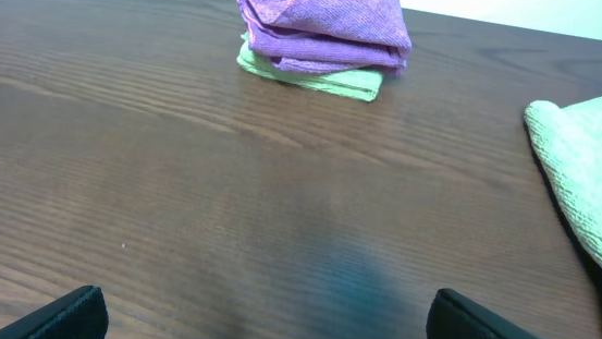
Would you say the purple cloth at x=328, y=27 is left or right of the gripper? right
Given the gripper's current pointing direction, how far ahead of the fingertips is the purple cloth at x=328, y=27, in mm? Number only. 261
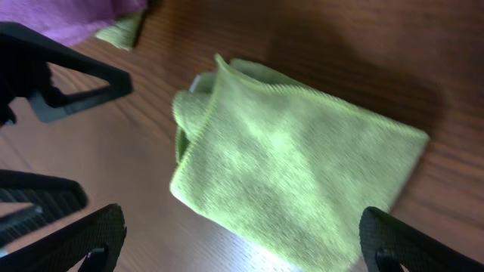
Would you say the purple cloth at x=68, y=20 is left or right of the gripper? left
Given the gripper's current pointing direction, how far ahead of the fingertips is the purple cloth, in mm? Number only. 188
